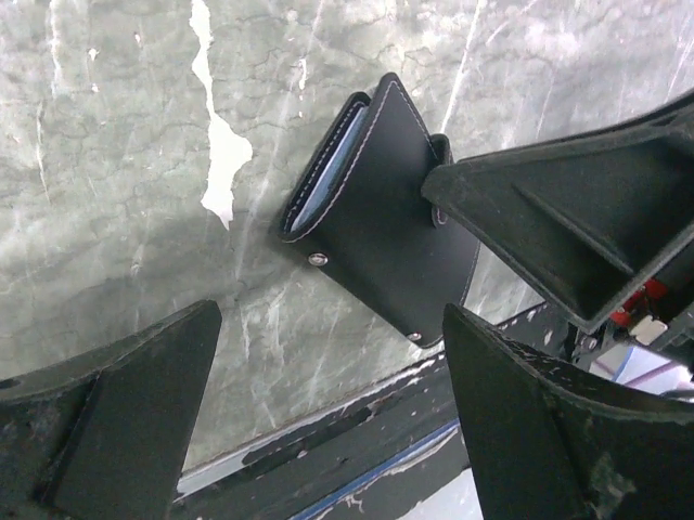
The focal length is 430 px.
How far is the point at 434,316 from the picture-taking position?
204mm

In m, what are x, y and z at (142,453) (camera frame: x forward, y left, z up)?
(0.099, 0.048, -0.045)

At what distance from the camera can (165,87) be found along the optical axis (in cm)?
13.2

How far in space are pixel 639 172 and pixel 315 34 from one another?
0.389 feet

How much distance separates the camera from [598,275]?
142 millimetres

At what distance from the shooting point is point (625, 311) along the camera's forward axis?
14.3cm

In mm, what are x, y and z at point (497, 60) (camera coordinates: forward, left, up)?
(211, -76, 102)

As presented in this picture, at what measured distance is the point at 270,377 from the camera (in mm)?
191

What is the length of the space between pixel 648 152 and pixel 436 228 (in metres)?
0.08

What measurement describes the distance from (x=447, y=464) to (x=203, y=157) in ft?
0.86

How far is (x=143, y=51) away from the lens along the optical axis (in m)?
0.13

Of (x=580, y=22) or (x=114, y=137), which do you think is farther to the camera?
(x=580, y=22)

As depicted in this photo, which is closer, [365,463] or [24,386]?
[24,386]

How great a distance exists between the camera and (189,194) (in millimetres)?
147

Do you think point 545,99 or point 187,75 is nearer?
point 187,75

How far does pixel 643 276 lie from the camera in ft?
0.41

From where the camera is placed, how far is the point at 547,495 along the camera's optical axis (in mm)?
80

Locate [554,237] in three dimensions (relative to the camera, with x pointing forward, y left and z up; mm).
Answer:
(148, -73, 9)

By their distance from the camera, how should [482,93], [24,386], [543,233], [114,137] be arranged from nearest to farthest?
[24,386]
[114,137]
[543,233]
[482,93]

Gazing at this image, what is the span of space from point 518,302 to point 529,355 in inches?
8.13

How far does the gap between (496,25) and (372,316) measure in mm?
155

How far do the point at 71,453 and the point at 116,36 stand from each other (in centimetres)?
11.1

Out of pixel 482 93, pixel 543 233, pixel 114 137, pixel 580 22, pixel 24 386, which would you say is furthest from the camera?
pixel 580 22
